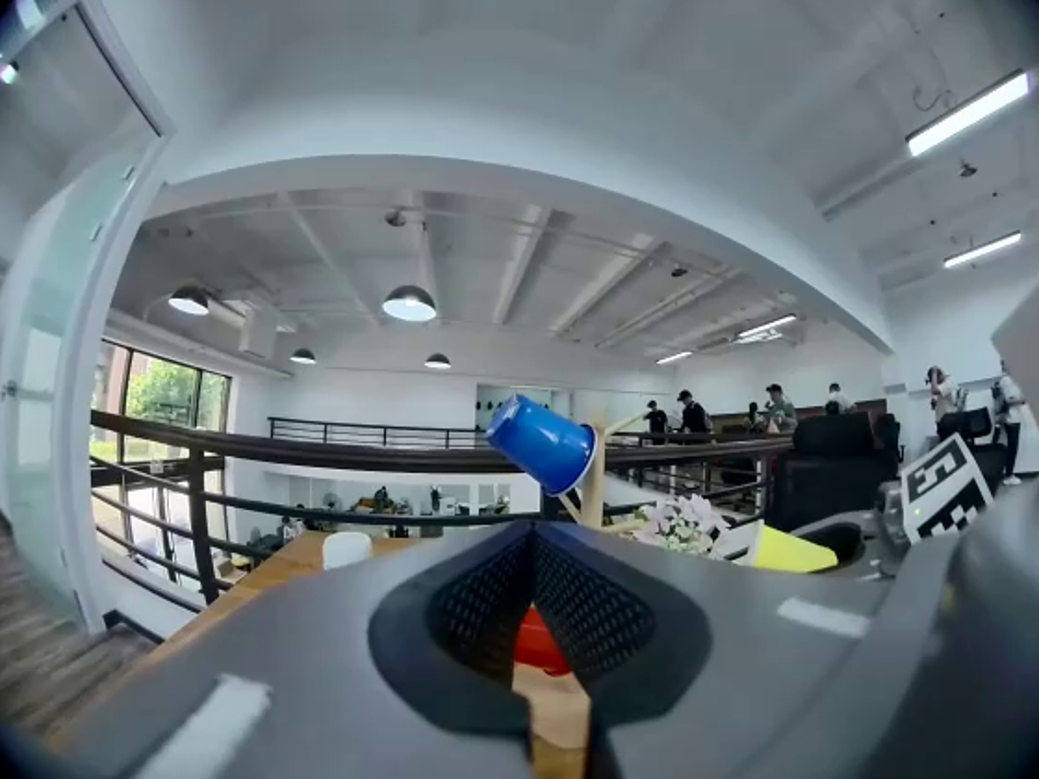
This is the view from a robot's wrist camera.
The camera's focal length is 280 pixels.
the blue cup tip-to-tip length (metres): 0.086
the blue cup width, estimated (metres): 0.054
